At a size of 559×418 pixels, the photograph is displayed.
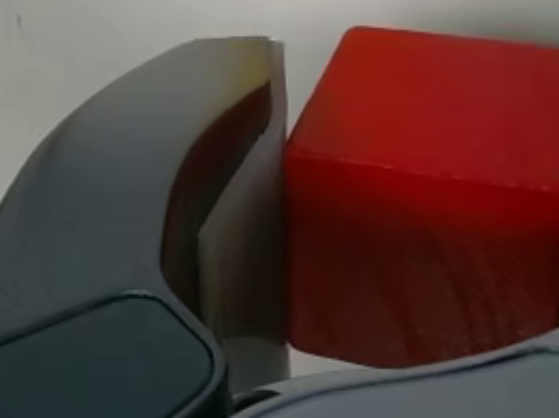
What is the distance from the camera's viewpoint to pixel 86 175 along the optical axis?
91 mm

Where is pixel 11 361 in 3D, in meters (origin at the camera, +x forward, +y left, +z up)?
(0.072, 0.023, -0.013)

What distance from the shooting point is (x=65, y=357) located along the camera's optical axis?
72 millimetres

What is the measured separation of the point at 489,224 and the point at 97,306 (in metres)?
0.054

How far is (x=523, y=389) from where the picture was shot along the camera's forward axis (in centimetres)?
6.4

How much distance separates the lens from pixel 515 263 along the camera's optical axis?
0.359 feet

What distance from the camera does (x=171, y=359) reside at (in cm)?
7.1

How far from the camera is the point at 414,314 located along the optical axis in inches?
4.64

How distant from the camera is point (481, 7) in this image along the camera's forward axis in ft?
0.715

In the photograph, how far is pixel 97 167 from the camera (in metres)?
0.092

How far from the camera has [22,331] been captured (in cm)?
7.5

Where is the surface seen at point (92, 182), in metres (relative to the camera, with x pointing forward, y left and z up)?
(0.090, 0.020, 0.003)

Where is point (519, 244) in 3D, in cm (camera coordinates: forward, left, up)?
(10.8, -3.1, -0.4)
